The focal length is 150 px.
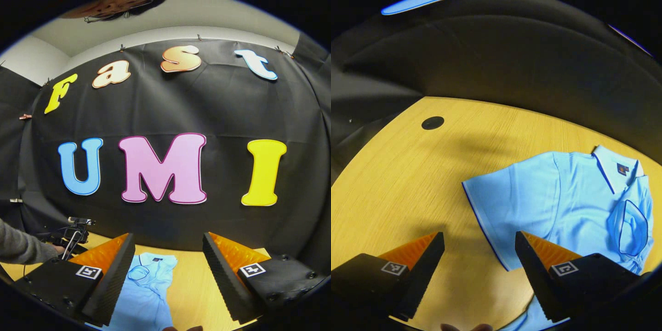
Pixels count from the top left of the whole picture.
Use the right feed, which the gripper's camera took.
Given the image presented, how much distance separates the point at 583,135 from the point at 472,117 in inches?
11.00

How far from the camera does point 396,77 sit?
28.1cm

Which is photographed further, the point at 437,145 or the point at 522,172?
the point at 437,145

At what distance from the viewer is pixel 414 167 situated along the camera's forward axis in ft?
0.771

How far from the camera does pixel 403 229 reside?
0.164 metres

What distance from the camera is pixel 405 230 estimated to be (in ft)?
0.537

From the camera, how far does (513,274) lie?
13.7cm

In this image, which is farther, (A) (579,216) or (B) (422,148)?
(B) (422,148)

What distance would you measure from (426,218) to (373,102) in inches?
18.90

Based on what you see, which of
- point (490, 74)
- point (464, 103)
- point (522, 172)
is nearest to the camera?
point (522, 172)

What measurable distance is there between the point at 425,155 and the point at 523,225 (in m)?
0.218

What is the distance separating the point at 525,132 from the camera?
30.3cm

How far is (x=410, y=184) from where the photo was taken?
0.699 ft

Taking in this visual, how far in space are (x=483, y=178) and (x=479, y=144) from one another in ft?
0.291

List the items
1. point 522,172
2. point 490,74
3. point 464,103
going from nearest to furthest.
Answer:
point 522,172 → point 490,74 → point 464,103

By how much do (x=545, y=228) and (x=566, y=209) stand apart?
4.7 centimetres

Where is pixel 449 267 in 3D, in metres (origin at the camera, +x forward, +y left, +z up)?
(0.139, 0.056, -0.150)

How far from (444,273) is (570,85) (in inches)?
16.26

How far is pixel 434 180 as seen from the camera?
22.2 centimetres

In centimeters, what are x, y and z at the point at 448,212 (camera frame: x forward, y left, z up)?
(19.0, 6.7, -7.6)

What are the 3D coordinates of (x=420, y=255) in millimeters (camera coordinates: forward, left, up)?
(82, 56, -80)

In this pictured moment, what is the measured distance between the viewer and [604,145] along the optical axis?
11.66 inches

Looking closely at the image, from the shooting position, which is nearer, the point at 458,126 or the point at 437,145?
the point at 437,145
